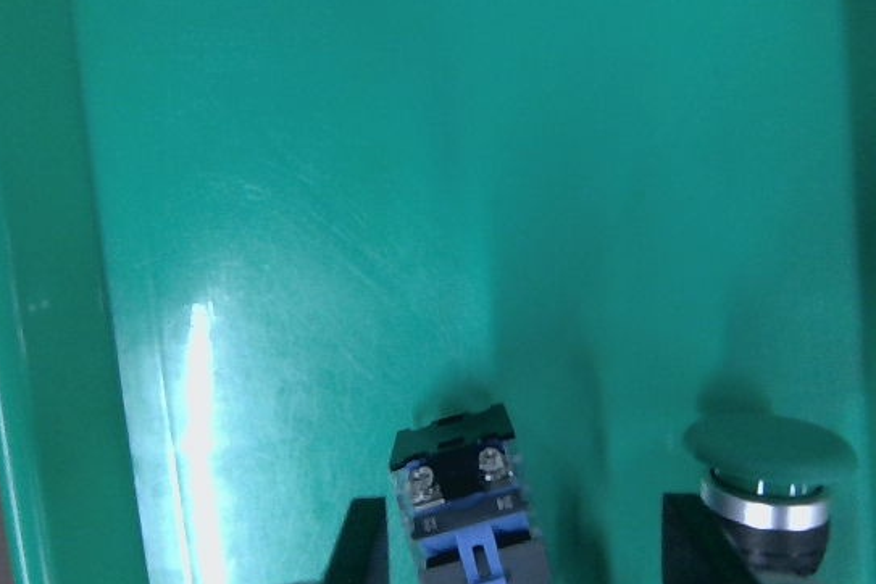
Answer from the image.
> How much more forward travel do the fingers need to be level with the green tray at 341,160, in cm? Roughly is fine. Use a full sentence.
The along-axis distance from the fingertips to the green tray at 341,160 works out to 5 centimetres.
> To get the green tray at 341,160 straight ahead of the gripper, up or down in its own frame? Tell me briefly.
Shift up.
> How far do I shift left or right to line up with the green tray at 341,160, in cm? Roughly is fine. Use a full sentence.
The left/right displacement of the green tray at 341,160 relative to the tool tip is 5 centimetres left.
